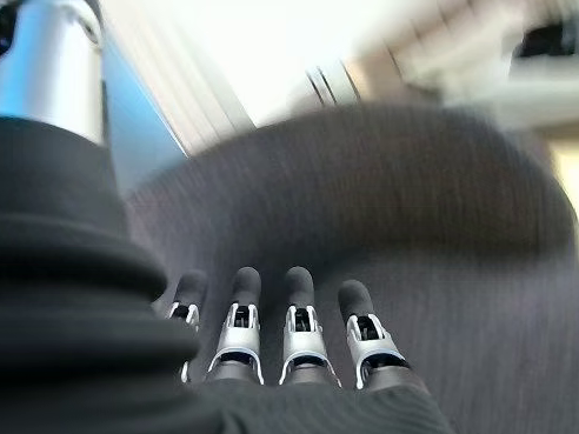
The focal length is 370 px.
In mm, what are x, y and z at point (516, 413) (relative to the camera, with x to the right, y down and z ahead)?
(200, 175, 360)

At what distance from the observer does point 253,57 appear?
174.0cm

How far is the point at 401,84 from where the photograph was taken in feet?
6.795

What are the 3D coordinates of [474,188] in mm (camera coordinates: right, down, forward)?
(273, -43, 580)

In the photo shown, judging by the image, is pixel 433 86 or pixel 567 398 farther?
pixel 433 86

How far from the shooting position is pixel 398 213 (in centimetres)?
70.7

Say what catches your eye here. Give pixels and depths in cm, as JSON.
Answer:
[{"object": "armchair", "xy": [440, 238], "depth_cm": 66.5}]

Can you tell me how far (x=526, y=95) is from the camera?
1519mm

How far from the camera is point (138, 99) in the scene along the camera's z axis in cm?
80.4

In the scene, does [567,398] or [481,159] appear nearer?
[567,398]

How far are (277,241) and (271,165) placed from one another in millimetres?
168

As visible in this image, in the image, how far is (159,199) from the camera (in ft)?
2.425

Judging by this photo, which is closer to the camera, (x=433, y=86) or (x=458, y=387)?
(x=458, y=387)

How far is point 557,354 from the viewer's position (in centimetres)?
39.1

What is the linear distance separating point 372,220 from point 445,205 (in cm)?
15.5

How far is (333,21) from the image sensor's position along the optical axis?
187.1cm

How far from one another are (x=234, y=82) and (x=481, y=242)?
4.646 feet

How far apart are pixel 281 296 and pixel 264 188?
237mm
